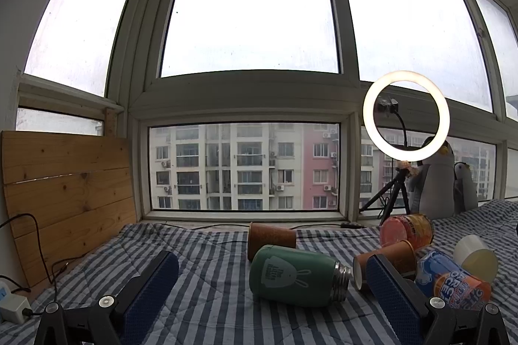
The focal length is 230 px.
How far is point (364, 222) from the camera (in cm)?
67.5
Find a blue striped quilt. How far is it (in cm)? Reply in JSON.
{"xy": [212, 333], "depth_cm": 21.1}
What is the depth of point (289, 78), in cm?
61.5
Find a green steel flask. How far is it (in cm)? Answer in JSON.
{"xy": [294, 281], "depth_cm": 25.4}
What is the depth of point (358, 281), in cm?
30.0
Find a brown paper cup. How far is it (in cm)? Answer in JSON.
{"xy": [270, 238], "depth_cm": 39.1}
